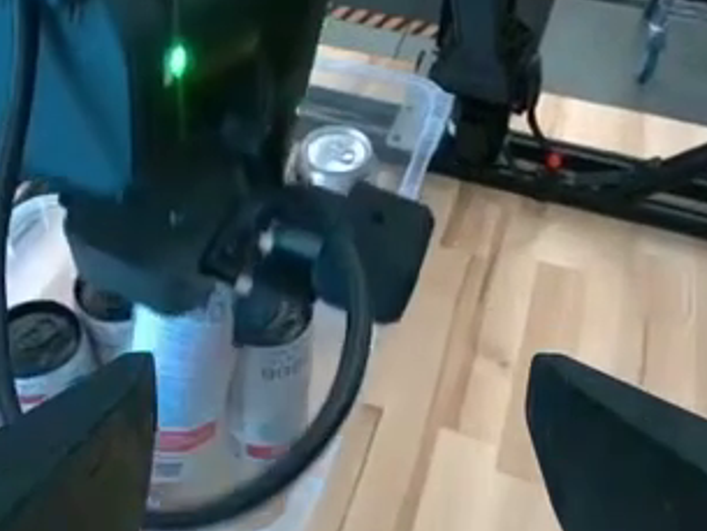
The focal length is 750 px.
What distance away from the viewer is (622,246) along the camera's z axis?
2.335 feet

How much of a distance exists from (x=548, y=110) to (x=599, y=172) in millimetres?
142

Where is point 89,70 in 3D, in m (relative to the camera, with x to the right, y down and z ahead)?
(-0.067, -0.049, 0.183)

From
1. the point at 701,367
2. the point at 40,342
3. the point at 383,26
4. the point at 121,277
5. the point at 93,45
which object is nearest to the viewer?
the point at 93,45

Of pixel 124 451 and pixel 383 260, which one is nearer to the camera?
pixel 124 451

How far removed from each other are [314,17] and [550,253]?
1.628 feet

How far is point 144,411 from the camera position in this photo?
0.311 feet

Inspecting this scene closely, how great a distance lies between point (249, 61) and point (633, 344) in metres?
0.506

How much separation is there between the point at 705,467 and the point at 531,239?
0.649m

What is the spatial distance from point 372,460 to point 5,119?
1.340ft

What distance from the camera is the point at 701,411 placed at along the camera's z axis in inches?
23.48

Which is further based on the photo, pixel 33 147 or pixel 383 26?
pixel 383 26

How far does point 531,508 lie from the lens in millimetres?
532

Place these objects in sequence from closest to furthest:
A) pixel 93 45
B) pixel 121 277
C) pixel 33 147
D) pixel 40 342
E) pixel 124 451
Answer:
pixel 124 451 → pixel 93 45 → pixel 33 147 → pixel 121 277 → pixel 40 342

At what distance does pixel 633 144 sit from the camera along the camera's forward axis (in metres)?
0.817

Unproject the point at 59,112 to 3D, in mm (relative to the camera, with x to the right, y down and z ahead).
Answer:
(-80, -41, 195)

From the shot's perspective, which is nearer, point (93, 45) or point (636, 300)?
point (93, 45)

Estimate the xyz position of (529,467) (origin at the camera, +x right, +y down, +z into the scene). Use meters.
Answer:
(0.124, 0.144, 0.553)

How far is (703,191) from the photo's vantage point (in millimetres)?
750

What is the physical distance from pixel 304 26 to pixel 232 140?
0.149 ft

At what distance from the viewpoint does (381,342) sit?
24.34 inches

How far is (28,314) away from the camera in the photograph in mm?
420

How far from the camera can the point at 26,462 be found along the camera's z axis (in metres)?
0.069
